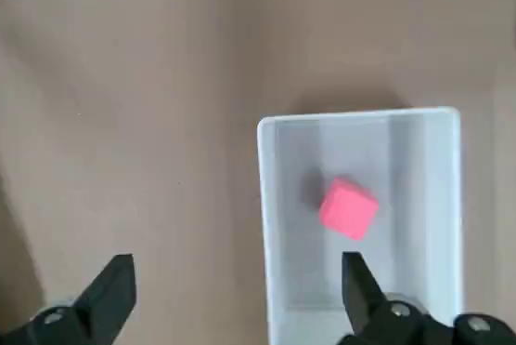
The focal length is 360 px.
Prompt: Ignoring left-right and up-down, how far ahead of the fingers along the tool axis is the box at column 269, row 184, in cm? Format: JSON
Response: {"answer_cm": 32.3}

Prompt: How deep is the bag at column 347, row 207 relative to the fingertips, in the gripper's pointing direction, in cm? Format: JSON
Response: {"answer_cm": 31.9}

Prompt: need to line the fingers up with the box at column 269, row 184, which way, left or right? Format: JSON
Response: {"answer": "right"}

